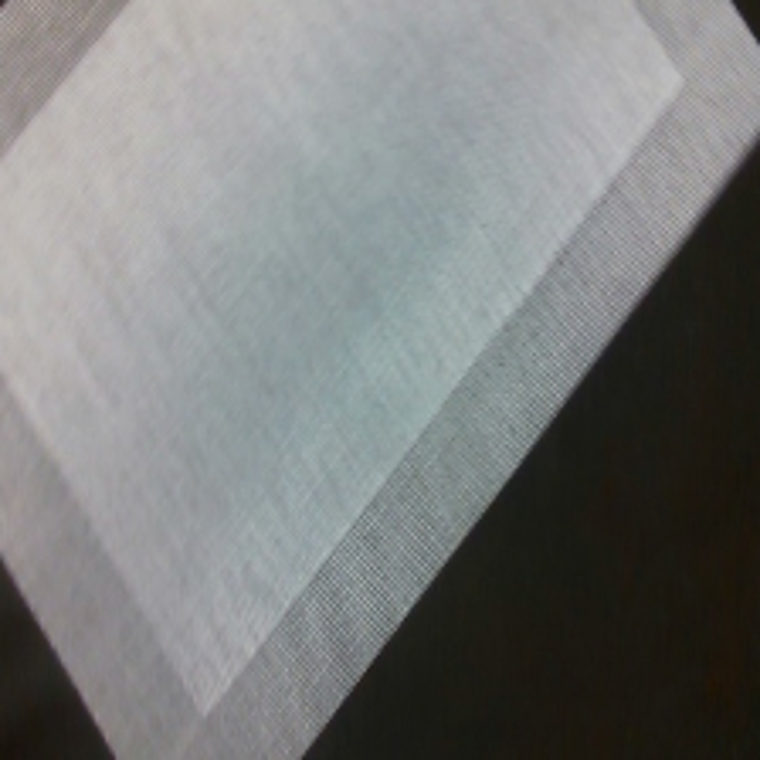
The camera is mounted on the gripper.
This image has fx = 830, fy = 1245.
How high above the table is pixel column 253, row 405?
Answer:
roughly 0.000 metres
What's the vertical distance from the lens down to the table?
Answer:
roughly 0.443 metres
